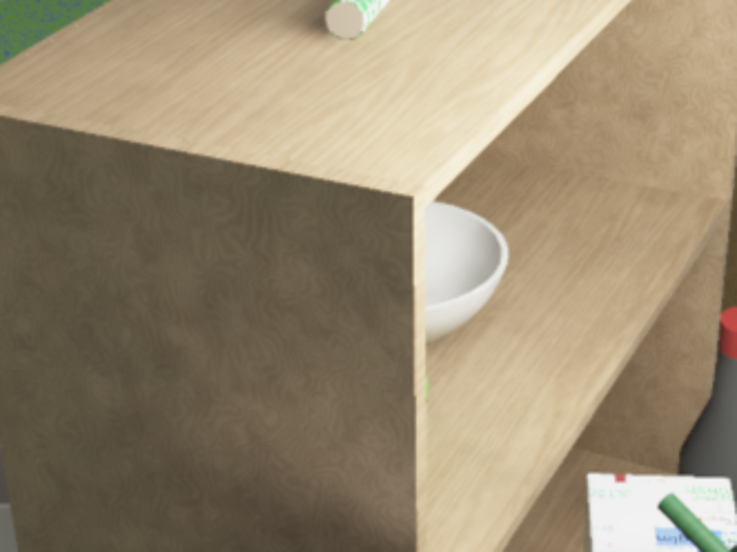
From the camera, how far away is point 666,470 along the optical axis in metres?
1.147

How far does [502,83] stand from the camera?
649 mm

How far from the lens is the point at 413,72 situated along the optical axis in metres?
0.662

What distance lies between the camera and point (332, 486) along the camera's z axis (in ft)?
2.125

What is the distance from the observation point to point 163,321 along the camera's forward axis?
64.8 centimetres

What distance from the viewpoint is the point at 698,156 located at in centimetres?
102.4

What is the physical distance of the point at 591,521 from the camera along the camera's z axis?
0.819 metres

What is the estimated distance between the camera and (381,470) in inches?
24.86
